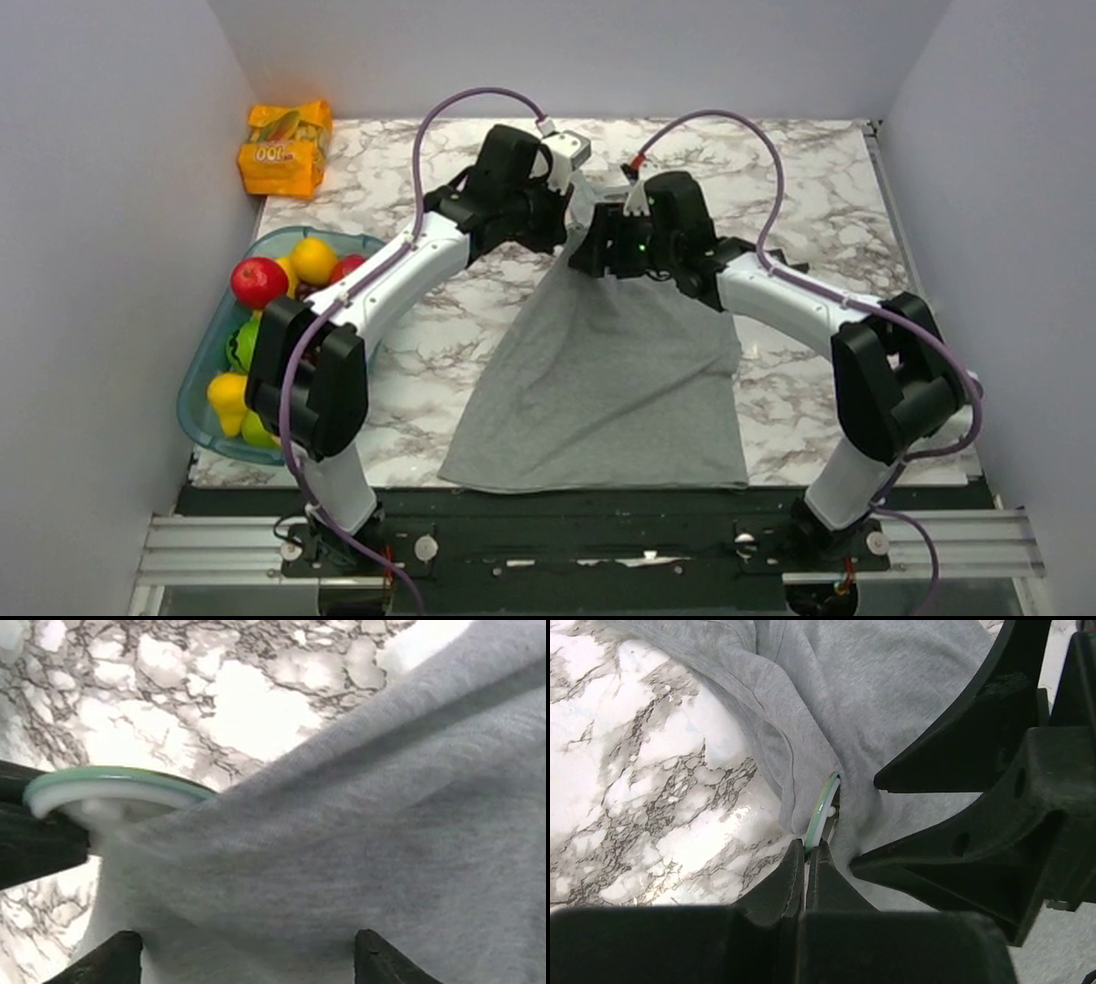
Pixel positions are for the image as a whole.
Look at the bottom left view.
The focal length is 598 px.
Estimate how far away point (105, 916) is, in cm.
15.0
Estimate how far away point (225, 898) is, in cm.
13.6
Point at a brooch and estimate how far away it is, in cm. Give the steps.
Location: (123, 786)
Endpoints: (23, 800), (202, 800)
Size in the image = 202 - 23 = 179 px
Physical size ≈ 3.5 cm
Distance = focal length · physical size / size in the image = 598 · 3.5 / 179 = 11.7 cm
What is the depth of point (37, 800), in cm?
11.4
